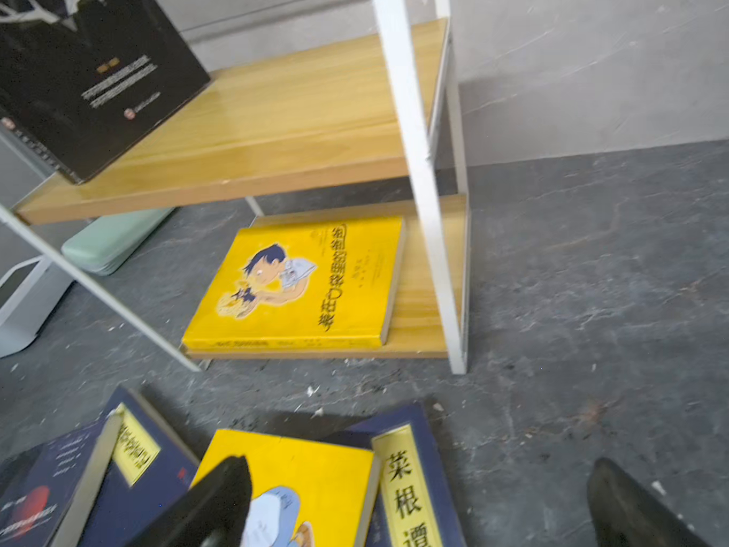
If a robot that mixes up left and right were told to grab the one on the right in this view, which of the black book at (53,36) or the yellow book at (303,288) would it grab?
the black book
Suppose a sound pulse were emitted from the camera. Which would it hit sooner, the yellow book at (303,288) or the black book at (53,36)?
the black book
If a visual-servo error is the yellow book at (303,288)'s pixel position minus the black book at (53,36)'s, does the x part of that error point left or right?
right
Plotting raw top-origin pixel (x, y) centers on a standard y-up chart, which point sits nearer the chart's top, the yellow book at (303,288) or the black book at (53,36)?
the yellow book
